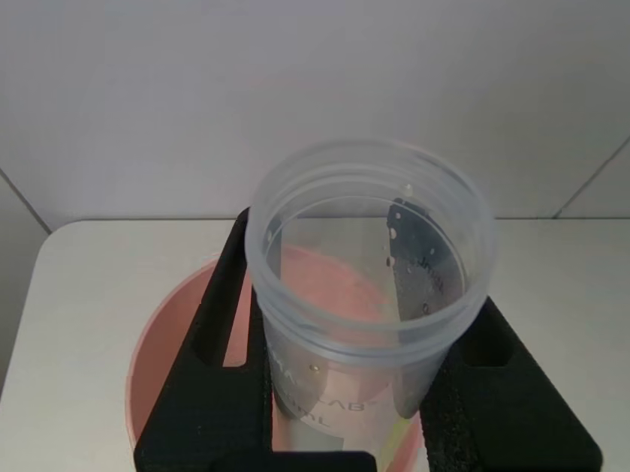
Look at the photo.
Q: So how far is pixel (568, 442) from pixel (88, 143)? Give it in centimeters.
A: 28.3
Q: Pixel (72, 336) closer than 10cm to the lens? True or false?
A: False.
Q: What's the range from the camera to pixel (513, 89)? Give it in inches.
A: 10.5
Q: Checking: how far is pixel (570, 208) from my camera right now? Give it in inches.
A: 15.2
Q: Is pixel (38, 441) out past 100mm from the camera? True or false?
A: True.
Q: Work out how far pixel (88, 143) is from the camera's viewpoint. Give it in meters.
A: 0.280
